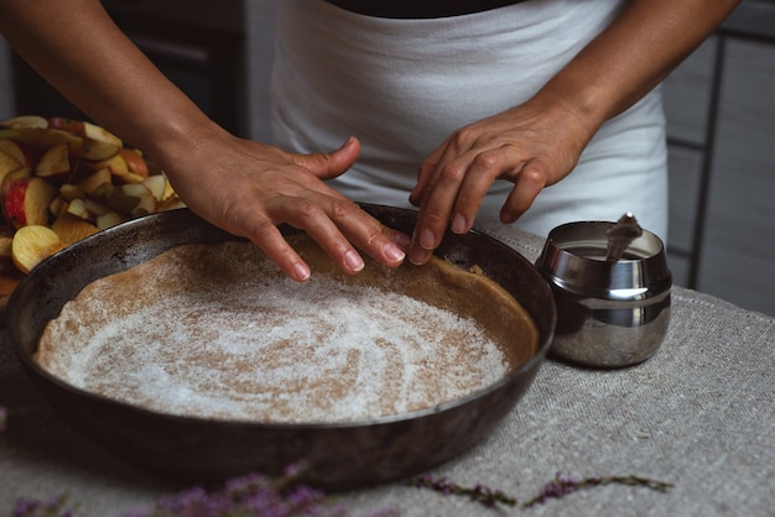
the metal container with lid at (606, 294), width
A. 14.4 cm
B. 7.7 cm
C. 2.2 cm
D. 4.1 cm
B
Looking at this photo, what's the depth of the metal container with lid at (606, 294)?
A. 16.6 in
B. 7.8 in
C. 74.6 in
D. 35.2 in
D
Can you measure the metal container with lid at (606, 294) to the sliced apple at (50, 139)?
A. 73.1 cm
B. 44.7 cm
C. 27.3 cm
B
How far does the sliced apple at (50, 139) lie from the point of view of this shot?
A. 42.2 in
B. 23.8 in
A
